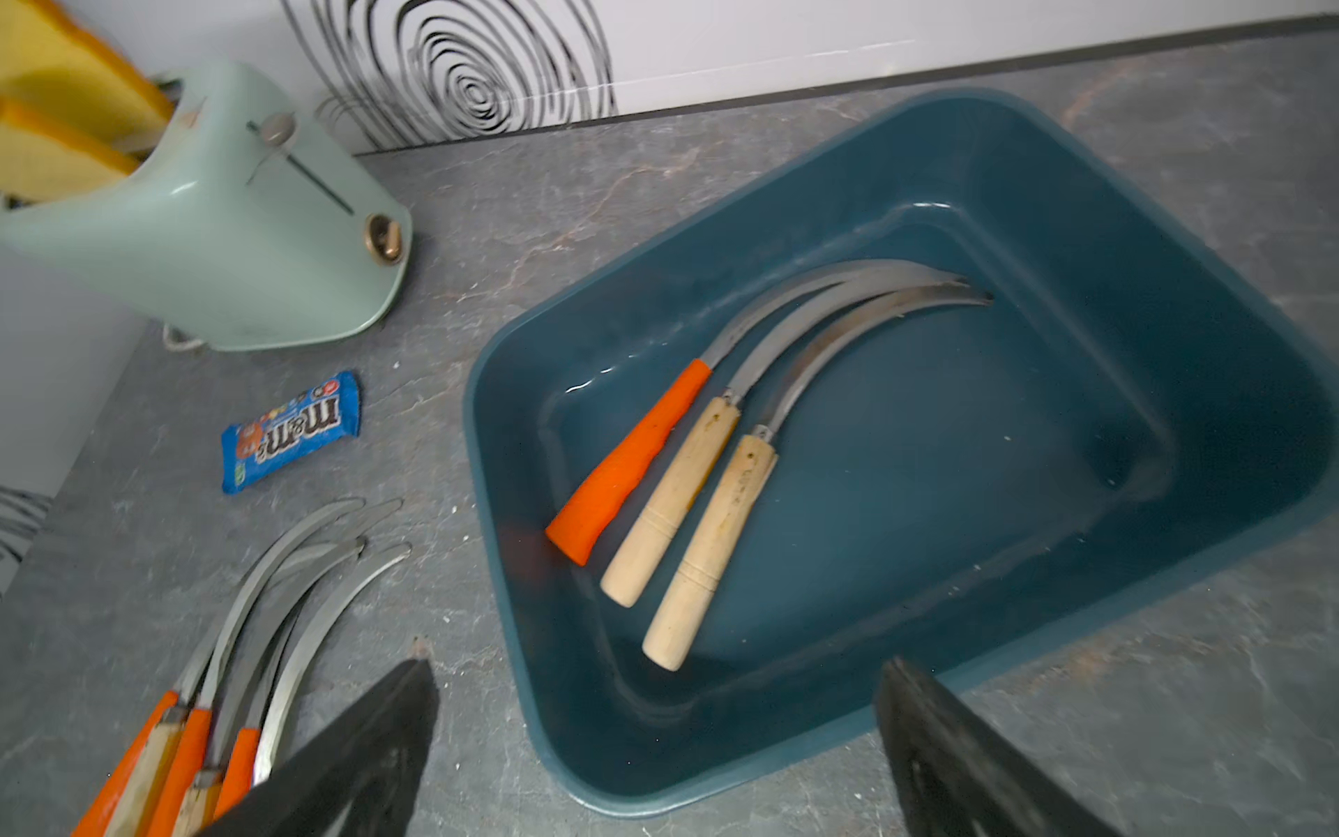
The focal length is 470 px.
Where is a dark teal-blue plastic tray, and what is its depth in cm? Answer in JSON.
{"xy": [1050, 183], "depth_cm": 24.3}
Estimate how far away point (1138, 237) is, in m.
0.215
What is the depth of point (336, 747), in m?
0.070
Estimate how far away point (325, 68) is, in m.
0.479
